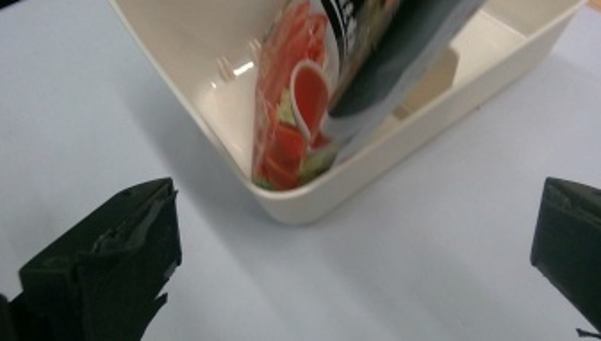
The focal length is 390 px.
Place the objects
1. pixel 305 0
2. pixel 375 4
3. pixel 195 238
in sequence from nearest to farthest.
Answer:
pixel 375 4 < pixel 305 0 < pixel 195 238

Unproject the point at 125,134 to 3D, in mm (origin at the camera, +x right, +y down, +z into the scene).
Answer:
(-115, -23, 262)

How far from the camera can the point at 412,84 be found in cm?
12.8

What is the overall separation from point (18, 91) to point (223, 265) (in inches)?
8.50

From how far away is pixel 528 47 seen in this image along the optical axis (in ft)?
0.665

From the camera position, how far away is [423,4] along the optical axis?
0.093m

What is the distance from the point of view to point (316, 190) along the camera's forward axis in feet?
0.553

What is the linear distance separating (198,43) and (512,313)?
230 mm

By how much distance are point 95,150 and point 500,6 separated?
29.0 cm

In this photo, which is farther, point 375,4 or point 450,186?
point 450,186

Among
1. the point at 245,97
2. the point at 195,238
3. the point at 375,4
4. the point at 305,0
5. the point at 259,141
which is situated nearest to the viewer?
the point at 375,4

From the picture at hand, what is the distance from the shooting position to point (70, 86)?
0.291 metres

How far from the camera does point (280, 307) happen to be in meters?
0.192

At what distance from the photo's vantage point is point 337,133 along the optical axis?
0.137 m

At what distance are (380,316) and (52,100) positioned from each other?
0.267m

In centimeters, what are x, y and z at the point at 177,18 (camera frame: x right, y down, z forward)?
(-7.0, -8.7, 22.6)

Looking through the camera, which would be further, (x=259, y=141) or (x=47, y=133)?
(x=47, y=133)

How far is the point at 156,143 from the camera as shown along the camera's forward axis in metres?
0.255

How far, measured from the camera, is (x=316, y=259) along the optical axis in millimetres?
202

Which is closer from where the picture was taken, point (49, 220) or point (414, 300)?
point (414, 300)

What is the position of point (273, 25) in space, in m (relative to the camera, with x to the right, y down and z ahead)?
(-0.015, -0.081, 0.220)

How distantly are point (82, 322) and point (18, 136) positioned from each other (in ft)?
0.881

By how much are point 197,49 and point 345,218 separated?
14.1 centimetres
